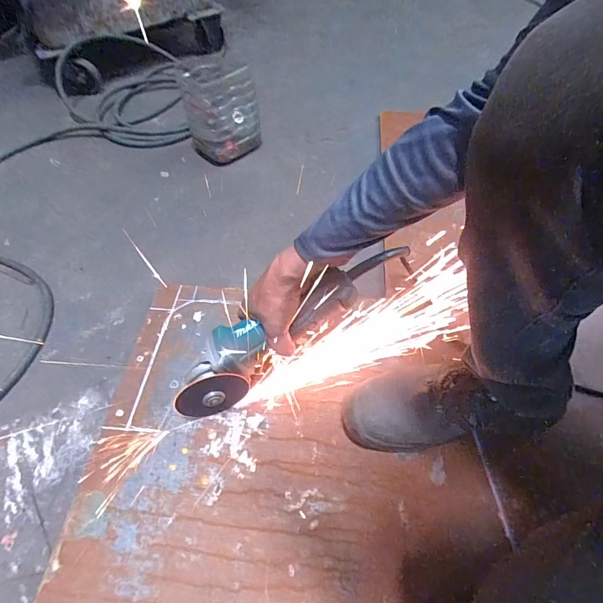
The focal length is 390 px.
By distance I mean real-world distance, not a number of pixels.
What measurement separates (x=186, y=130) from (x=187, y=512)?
900 mm

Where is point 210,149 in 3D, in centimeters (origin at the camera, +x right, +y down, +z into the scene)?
(-22.7, -38.1, 97.0)

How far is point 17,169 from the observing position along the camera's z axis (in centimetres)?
104.7

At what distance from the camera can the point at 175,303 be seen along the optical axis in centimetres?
69.8

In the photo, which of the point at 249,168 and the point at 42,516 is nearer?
the point at 42,516

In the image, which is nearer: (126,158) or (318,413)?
(318,413)

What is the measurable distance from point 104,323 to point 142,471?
0.30 meters

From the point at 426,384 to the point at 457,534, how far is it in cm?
18.3

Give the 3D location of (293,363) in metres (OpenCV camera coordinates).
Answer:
(-0.012, 0.094, 0.591)

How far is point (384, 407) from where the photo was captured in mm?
512

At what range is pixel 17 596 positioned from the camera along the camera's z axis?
0.46 meters

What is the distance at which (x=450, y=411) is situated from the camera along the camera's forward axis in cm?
49.0

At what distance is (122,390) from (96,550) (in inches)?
8.33

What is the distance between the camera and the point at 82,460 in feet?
1.82

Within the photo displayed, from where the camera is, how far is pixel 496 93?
8.81 inches

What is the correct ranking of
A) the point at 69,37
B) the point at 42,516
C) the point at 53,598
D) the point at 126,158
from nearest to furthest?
the point at 53,598, the point at 42,516, the point at 126,158, the point at 69,37

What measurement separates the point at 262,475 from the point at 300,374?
0.15 metres

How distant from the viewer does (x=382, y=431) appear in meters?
0.51

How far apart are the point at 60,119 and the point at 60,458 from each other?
3.405 ft

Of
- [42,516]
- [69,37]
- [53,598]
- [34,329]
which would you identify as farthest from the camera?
[69,37]

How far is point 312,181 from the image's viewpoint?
3.106 ft

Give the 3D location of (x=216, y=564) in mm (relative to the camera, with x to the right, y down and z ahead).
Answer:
(-103, 318, 468)

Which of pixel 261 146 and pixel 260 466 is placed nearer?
pixel 260 466
